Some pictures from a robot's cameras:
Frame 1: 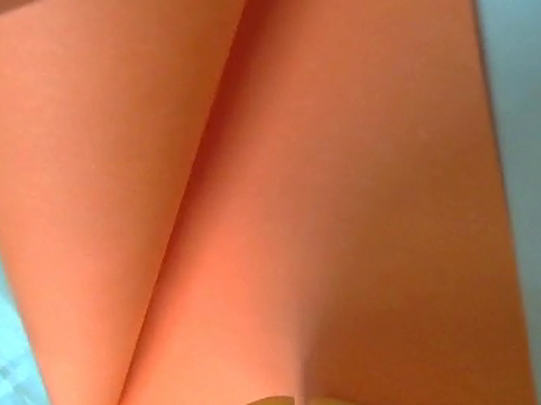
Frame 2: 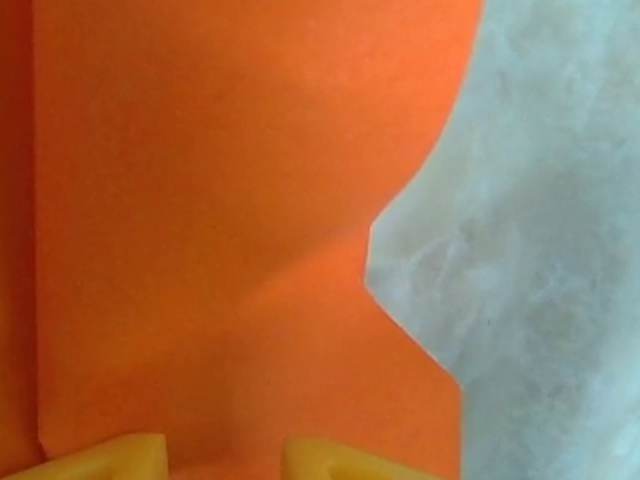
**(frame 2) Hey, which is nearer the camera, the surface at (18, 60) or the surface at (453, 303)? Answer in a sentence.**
Out of the surface at (18, 60) and the surface at (453, 303), closest to the camera is the surface at (18, 60).

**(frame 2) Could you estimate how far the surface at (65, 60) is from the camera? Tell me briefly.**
The depth of the surface at (65, 60) is 6.8 cm.

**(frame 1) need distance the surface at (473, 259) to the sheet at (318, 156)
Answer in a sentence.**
distance from the surface at (473, 259) to the sheet at (318, 156) is roughly 2.0 cm

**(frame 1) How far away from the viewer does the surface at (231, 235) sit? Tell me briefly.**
The depth of the surface at (231, 235) is 8.5 cm.

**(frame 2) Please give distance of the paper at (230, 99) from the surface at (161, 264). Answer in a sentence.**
The distance from the paper at (230, 99) to the surface at (161, 264) is 1.9 cm.

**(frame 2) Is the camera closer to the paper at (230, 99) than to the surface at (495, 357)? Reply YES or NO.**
YES

